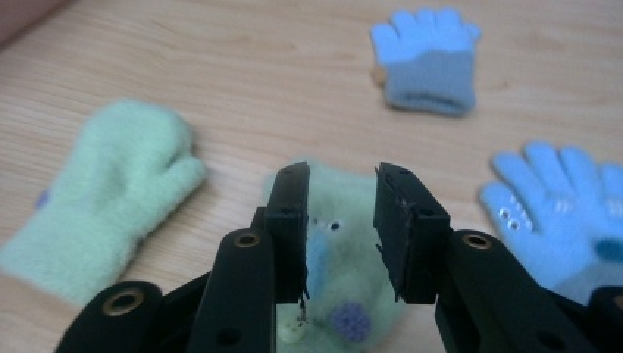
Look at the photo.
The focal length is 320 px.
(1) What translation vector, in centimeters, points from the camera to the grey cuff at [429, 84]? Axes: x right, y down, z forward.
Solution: (7.9, -6.2, 21.1)
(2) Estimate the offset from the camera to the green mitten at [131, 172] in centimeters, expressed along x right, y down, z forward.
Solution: (-9.5, -0.2, 16.9)
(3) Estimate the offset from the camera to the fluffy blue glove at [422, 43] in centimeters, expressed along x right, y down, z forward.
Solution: (8.7, -10.4, 24.7)
